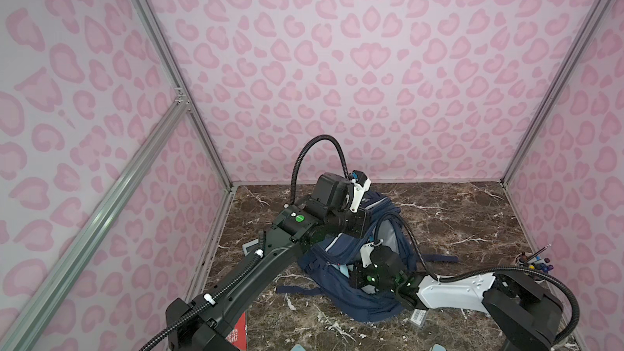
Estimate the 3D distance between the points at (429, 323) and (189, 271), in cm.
81.3
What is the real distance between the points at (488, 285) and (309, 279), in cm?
57.4
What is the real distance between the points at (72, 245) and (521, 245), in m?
1.238
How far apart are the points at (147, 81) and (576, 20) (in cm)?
119.5
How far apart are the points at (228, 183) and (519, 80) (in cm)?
115.4
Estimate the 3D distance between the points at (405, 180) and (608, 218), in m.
0.673
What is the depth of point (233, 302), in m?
0.435
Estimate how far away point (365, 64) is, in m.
0.910
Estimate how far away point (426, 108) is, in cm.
101.8
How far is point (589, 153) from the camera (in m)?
0.846
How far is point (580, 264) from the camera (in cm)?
89.0
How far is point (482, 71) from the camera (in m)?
0.923
